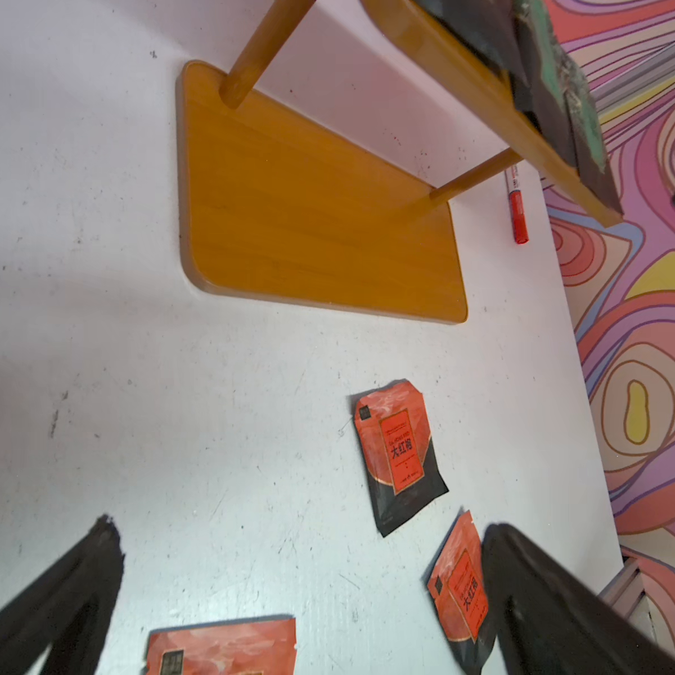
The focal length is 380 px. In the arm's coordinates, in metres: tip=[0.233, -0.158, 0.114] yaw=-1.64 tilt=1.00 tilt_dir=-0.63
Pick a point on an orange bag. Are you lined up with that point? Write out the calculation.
Orange bag: pixel (226, 648)
Where the gripper would land if it went straight down: (157, 512)
Offset right in the picture ~ 0.038 m
Offset up in the picture ~ -0.057 m
Picture right, in the arm's axes = (cos(yaw), sin(yaw)) = (cos(-1.64), sin(-1.64)) = (-0.069, -0.998)
Picture up, in the arm's axes = (-sin(yaw), cos(yaw)) = (0.998, -0.069)
Move = offset right * picture right + offset up * picture up = 0.038 * (-0.069, -0.998) + (-0.057) * (0.998, -0.069) = (-0.060, -0.034) m
Target = tip + move = (0.233, -0.158) + (-0.060, -0.034) = (0.173, -0.192) m
Distance to move = sqrt((-0.060)**2 + (-0.034)**2) = 0.069 m
Lined up (within 0.02 m)? 0.069 >= 0.02, so no
